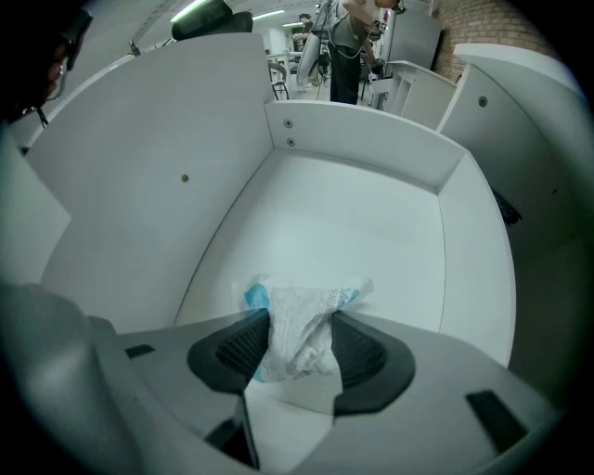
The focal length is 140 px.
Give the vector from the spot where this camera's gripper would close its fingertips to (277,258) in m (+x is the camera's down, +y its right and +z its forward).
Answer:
(-0.029, -0.016, 0.060)

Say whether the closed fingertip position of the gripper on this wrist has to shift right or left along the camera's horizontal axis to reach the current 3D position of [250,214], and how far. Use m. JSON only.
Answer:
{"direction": "left", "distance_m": 0.058}

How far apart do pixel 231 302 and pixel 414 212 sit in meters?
0.271

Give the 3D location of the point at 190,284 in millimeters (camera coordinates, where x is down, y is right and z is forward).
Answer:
(62, -142, 158)

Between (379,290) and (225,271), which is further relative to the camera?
(225,271)

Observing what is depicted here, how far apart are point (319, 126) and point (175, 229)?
0.220 meters

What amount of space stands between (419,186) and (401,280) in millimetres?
149

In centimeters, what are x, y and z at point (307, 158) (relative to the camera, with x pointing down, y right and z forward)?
(-13.3, 1.8, 21.5)

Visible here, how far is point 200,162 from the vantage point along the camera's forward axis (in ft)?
0.387

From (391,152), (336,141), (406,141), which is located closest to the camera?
(406,141)

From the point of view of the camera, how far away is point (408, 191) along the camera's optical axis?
0.576 ft

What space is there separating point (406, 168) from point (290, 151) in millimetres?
187

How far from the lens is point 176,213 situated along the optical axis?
4.46 inches

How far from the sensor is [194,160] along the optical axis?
0.360ft

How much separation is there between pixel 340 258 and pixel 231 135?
0.196 meters

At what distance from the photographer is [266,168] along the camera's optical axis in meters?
0.213

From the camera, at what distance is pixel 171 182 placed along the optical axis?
0.096 meters

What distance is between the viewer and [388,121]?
122 millimetres

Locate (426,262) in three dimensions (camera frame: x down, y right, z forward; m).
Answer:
(0.032, 0.170, 0.144)

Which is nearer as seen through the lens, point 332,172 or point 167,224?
point 167,224

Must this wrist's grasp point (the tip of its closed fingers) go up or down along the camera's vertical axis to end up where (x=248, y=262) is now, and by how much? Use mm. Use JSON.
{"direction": "up", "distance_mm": 23}

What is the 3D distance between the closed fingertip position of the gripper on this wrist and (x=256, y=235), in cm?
10.2

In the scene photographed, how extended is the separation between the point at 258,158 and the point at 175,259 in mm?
183

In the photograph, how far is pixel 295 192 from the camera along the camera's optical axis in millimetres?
194

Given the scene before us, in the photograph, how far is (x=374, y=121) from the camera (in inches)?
5.14

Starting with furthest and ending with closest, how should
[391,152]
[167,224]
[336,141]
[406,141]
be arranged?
[336,141]
[391,152]
[406,141]
[167,224]
